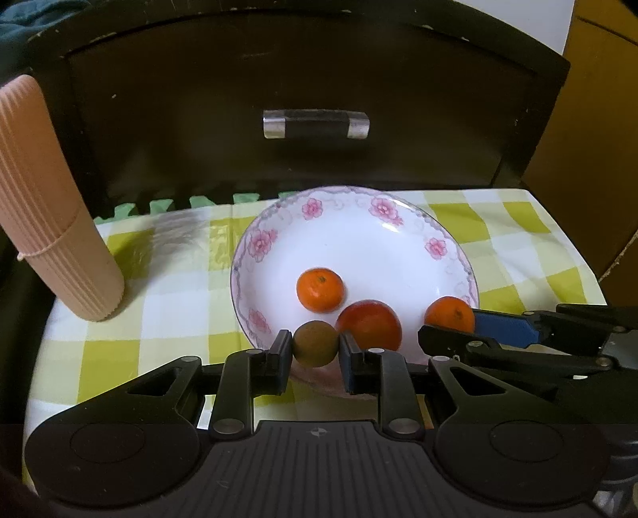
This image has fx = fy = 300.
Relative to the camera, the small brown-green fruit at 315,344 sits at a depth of 5.7 in.
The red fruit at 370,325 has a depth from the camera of 6.7 in.
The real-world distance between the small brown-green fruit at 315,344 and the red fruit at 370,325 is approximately 1.6 in.
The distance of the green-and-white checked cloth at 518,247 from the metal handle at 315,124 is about 9.8 in.
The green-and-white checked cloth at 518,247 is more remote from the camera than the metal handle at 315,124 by 1.8 in.
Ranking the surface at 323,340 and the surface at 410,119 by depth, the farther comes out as the surface at 410,119.
